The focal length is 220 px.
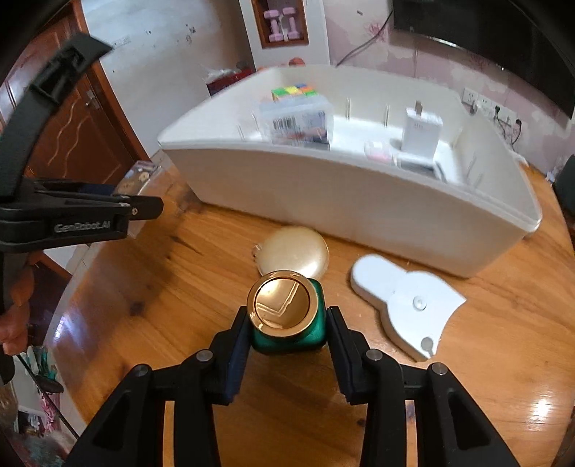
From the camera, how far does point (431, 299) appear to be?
0.122 metres

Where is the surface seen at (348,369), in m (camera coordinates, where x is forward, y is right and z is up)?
(0.068, 0.022, -0.049)

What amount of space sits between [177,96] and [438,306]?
2.322 meters

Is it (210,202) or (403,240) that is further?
(210,202)

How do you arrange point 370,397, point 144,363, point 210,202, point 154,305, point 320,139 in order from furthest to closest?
point 320,139 > point 210,202 > point 154,305 > point 144,363 > point 370,397

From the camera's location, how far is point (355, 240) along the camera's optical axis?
171mm

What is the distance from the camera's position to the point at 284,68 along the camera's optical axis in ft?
0.922

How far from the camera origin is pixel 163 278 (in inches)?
7.29

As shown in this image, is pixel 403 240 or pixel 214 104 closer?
pixel 403 240

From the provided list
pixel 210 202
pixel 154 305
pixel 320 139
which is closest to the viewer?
pixel 154 305

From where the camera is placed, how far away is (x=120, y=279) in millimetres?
194

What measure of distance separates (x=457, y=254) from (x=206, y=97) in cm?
250.1

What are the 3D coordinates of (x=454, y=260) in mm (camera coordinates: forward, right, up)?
(131, 122, -16)

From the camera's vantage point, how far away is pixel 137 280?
0.619 ft

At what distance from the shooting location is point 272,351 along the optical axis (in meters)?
0.096

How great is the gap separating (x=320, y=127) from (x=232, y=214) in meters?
0.148

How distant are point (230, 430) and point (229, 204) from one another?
19.1cm

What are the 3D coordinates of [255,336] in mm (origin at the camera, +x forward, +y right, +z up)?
(99, -16, -49)

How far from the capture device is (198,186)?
8.04 inches

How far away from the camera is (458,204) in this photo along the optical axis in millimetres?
94

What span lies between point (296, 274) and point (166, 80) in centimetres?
223.9

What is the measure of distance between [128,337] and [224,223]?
0.484 ft

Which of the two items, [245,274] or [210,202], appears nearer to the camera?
[245,274]
